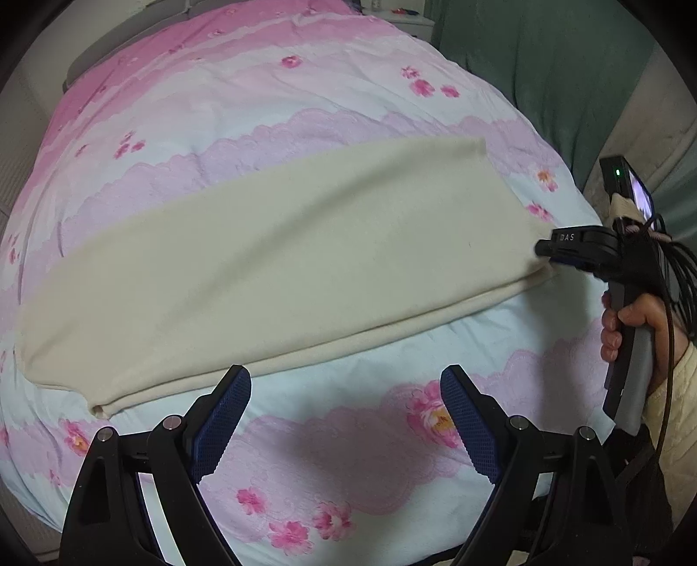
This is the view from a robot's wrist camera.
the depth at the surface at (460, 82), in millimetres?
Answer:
The camera is 353 mm from the surface at (460, 82).
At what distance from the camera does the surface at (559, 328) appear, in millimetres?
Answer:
Maybe 256 mm.
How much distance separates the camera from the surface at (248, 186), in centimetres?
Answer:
Maybe 30.5 cm.
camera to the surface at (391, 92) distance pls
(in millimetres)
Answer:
Estimated at 351 mm.
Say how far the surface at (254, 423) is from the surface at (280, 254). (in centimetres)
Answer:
Around 17.9 cm.
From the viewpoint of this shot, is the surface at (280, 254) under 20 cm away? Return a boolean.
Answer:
False
